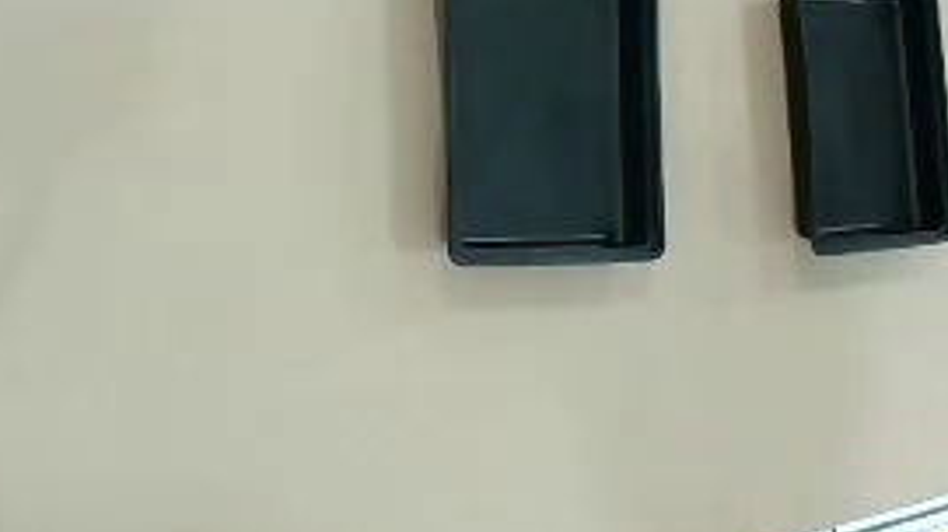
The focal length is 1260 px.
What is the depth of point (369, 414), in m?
0.67
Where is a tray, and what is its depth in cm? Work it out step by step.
Location: (543, 12)
Edges: (446, 94), (656, 88)
Apparent size = √((656 − 446)² + (94 − 88)²) = 210 px
True size ≈ 12.6 cm
Depth = focal length × true size ÷ apparent size = 1260 × 12.6 ÷ 210 = 75.6 cm
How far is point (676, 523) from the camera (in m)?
0.78
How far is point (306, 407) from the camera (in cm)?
65.4
